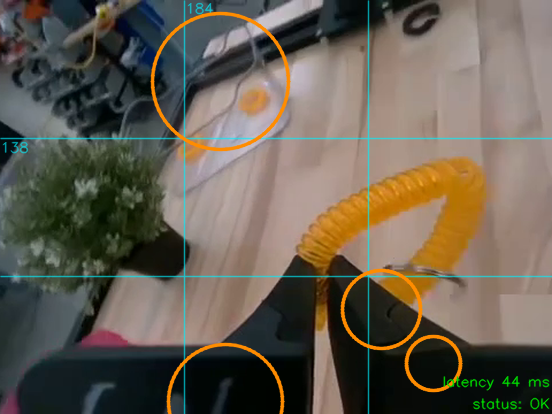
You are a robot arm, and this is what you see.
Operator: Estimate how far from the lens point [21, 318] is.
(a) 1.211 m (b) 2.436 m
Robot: (b)
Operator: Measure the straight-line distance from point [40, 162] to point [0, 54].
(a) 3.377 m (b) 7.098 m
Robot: (a)
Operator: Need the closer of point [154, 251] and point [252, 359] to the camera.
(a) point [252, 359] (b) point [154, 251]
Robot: (a)
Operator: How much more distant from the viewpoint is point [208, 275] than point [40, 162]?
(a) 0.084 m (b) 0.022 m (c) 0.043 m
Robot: (a)
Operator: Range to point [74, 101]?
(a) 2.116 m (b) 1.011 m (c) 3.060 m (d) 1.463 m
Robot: (c)
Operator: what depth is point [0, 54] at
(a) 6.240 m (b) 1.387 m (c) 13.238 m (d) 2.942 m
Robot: (d)
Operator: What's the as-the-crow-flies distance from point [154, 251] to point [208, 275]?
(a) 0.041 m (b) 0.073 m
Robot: (b)
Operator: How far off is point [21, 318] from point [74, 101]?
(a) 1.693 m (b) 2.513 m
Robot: (a)
